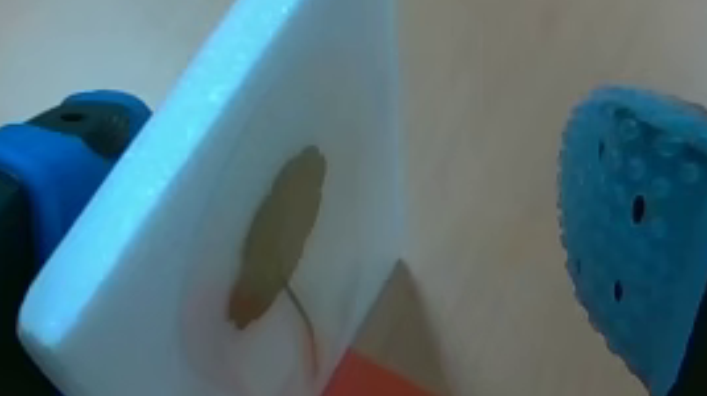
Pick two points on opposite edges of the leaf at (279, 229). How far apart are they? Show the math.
Physical size ≈ 2.1 cm
Edges: (238, 327), (314, 150)
Size in the image = √((314 − 238)² + (327 − 150)²) = 193 px
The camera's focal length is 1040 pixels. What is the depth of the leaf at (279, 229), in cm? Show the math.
Depth = focal length × physical size / size in the image = 1040 × 2.1 / 193 = 11.3 cm
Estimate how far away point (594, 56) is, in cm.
18.4
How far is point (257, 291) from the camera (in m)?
0.113
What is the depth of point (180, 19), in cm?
19.4
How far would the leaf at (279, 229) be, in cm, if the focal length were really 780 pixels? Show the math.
Depth = focal length × physical size / size in the image = 780 × 2.1 / 193 = 8.5 cm
